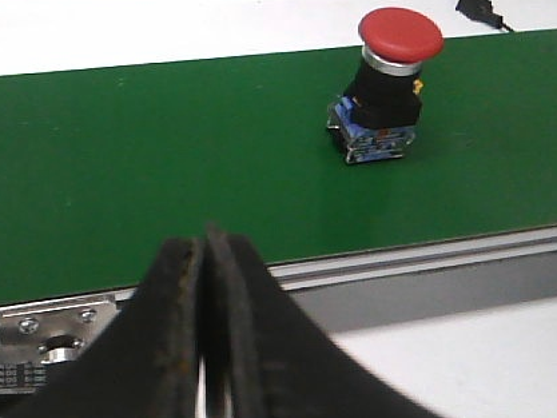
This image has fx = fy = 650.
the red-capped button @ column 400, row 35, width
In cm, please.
3.6cm

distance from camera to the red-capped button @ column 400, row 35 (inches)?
11.5in

